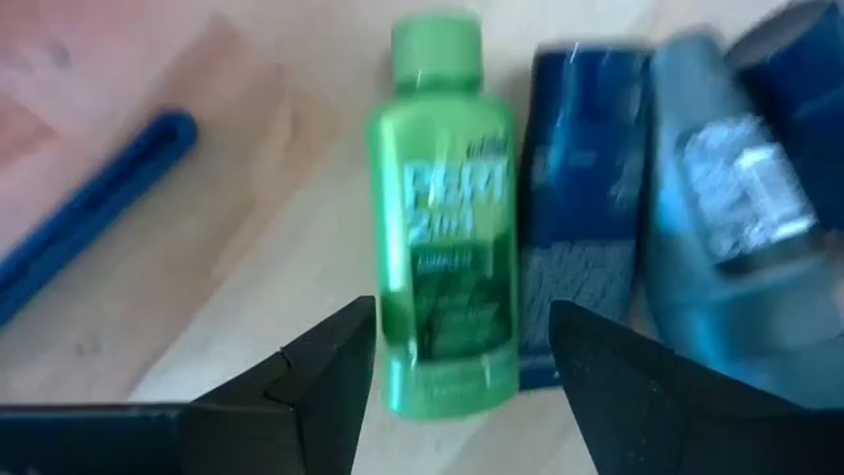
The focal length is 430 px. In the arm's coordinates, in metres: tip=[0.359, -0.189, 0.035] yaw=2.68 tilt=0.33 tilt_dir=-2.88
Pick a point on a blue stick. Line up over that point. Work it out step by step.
Blue stick: pixel (91, 210)
Where the gripper would land: (465, 316)
Offset right in the image ≈ -0.088 m
Offset up in the image ≈ 0.027 m
Image right, in the arm's axes = (cos(yaw), sin(yaw)) = (cos(2.68), sin(2.68)) = (-0.895, 0.445)
Image up, in the arm's axes = (-sin(yaw), cos(yaw)) = (-0.445, -0.895)
Move = offset right × image right + offset up × image up = -0.088 × (-0.895, 0.445) + 0.027 × (-0.445, -0.895) = (0.067, -0.063) m
New position = tip + move = (0.359, -0.189) + (0.067, -0.063) = (0.426, -0.252) m
Length of the move = √(0.067² + (-0.063)²) = 0.092 m
Lined up already (within 0.02 m)? 0.092 ≥ 0.02, so no
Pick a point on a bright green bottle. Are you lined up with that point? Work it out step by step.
Bright green bottle: pixel (442, 226)
Where the gripper would land: (465, 316)
Offset right in the image ≈ -0.008 m
Offset up in the image ≈ 0.024 m
Image right, in the arm's axes = (cos(yaw), sin(yaw)) = (cos(2.68), sin(2.68)) = (-0.895, 0.445)
Image up, in the arm's axes = (-sin(yaw), cos(yaw)) = (-0.445, -0.895)
Move = offset right × image right + offset up × image up = -0.008 × (-0.895, 0.445) + 0.024 × (-0.445, -0.895) = (-0.004, -0.025) m
New position = tip + move = (0.359, -0.189) + (-0.004, -0.025) = (0.355, -0.214) m
Length of the move = √((-0.004)² + (-0.025)²) = 0.025 m
Lined up (within 0.02 m)? 0.025 ≥ 0.02, so no
